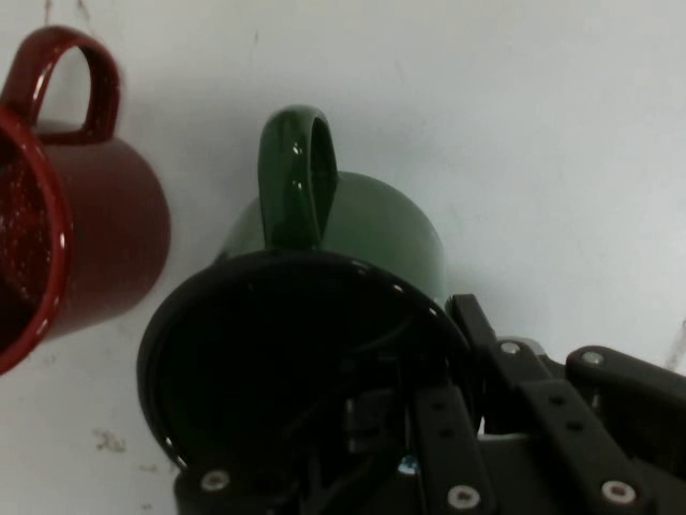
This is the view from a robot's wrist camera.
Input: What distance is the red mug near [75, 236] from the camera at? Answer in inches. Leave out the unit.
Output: 7.8
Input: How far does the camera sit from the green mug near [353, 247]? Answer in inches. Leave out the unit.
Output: 6.1
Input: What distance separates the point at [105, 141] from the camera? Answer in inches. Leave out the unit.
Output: 9.7
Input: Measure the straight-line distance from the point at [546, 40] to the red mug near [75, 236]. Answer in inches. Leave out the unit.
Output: 6.8
